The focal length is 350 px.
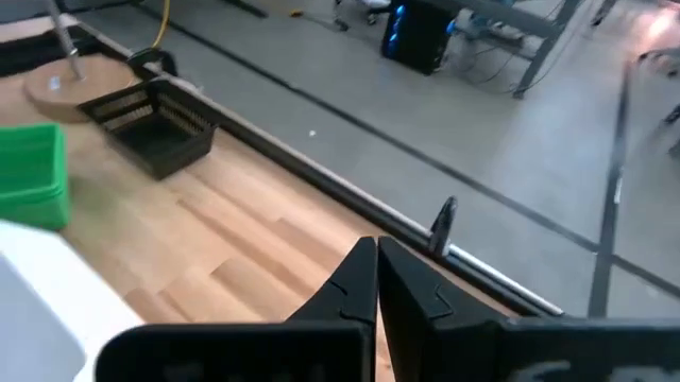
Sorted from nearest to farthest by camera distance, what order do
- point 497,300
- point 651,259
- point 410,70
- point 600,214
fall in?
1. point 497,300
2. point 651,259
3. point 600,214
4. point 410,70

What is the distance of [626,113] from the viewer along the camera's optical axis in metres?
2.847

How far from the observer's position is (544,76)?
10.182ft

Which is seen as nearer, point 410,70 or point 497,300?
point 497,300

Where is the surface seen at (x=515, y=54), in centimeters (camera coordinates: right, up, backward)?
(156.7, 126.5, -316.2)

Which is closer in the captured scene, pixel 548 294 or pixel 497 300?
pixel 497 300

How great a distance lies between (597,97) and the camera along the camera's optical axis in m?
2.976

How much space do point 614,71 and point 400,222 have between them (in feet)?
13.624

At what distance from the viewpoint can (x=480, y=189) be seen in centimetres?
188.2

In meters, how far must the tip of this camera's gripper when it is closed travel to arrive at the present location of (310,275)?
0.309

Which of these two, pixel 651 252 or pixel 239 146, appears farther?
pixel 651 252

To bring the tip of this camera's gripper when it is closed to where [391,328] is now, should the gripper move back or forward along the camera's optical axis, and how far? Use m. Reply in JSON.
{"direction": "back", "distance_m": 0.025}

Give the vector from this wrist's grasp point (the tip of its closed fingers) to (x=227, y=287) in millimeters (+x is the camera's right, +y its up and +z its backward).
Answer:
(-140, -86, -266)

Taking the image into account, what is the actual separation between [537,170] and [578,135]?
701 mm

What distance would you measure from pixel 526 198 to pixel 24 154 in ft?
6.608

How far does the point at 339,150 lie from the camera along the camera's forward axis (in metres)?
1.931

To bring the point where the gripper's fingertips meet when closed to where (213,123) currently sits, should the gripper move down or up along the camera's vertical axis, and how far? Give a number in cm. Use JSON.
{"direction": "up", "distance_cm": 11.6}

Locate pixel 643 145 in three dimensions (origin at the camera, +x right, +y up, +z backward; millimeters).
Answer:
(2184, 335, -2510)

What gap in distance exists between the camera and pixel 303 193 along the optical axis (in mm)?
490

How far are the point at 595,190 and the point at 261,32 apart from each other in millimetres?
2654

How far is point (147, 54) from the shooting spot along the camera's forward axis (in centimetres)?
60.9

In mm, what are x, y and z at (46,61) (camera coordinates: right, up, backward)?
(-516, 224, -587)

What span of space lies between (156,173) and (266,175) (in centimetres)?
14.2

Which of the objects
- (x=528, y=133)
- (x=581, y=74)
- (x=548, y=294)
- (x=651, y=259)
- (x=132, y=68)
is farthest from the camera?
(x=581, y=74)

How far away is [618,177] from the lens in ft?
7.140

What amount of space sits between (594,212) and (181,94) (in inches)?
84.46

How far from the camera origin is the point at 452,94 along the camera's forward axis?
2.585m
